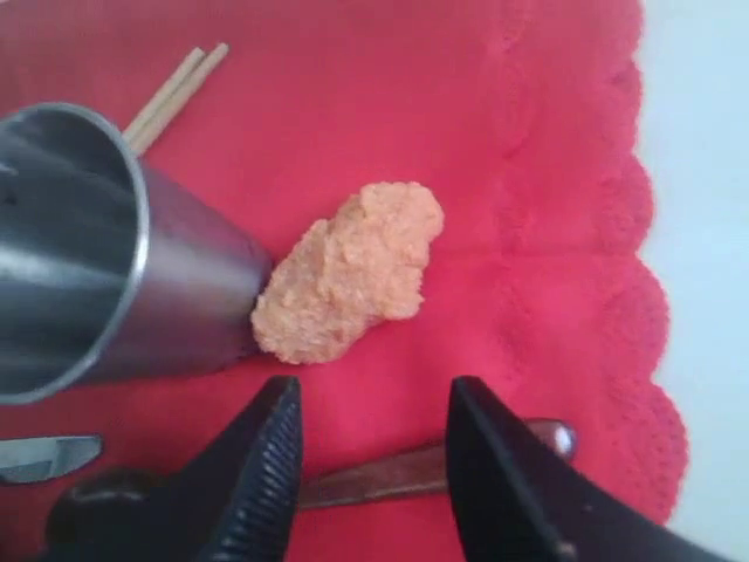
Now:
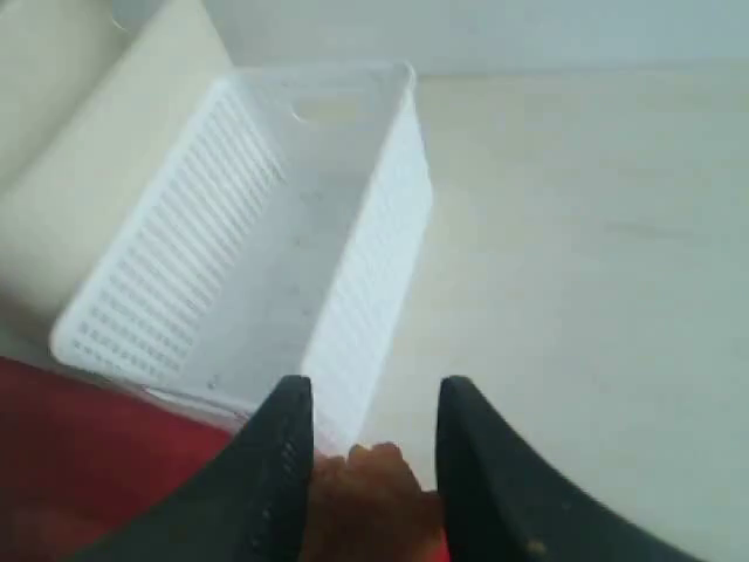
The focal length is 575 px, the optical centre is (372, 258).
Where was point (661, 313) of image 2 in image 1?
out of view
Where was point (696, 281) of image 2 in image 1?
out of view
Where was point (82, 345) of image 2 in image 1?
out of view
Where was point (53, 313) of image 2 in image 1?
out of view
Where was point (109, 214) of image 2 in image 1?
out of view
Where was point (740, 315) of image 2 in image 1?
out of view
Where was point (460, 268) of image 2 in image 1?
out of view
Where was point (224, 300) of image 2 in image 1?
out of view
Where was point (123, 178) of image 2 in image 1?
out of view
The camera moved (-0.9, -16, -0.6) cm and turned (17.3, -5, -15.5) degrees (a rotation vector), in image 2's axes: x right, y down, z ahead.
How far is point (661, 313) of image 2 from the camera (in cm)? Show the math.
Same point in image 1: out of view, so can't triangulate
Depth ≈ 29.8 cm
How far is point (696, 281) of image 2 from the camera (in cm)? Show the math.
Same point in image 1: out of view, so can't triangulate
Depth ≈ 30.3 cm
